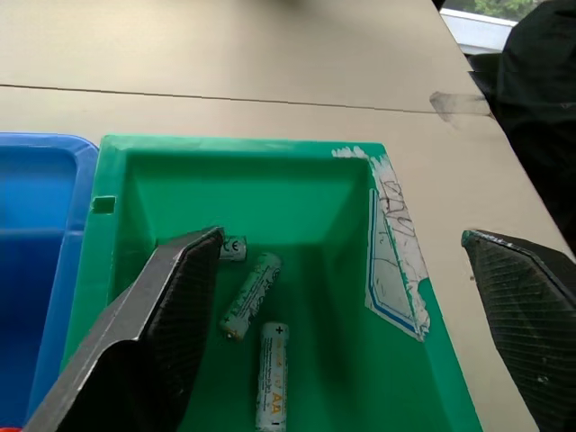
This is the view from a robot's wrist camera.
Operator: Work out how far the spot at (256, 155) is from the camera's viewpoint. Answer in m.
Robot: 0.162 meters
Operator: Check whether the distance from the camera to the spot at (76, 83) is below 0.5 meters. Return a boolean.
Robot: True
